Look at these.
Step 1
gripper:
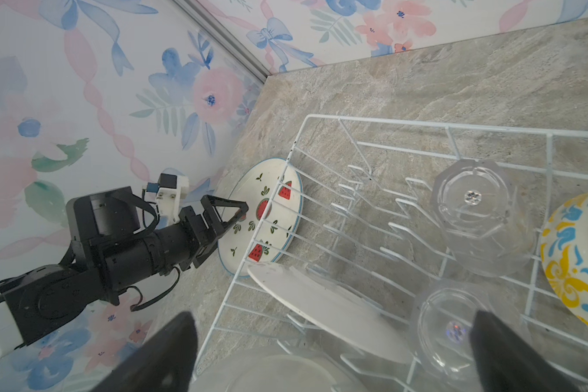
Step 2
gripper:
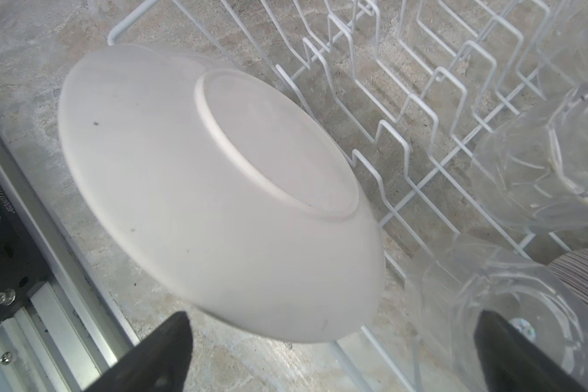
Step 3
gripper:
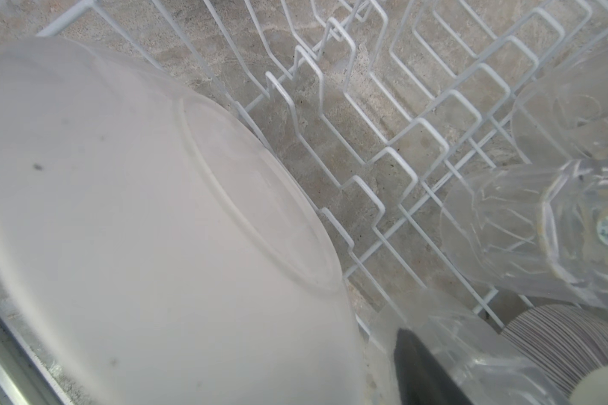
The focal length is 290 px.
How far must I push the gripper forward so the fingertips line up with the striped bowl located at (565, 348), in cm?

5.1

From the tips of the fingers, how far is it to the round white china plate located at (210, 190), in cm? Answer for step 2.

6.3

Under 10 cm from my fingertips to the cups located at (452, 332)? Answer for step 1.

no

